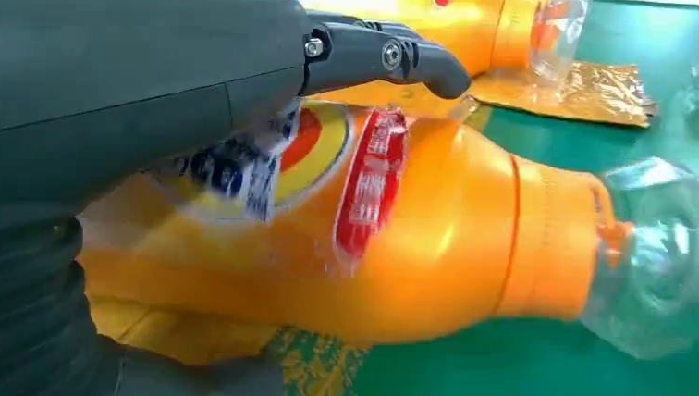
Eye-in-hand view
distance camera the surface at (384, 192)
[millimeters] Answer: About 117mm.
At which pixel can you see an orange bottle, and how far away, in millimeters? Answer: (439, 235), 113mm
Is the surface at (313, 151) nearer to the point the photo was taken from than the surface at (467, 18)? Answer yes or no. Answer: Yes.
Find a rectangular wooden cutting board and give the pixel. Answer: I can't find the rectangular wooden cutting board in this picture.
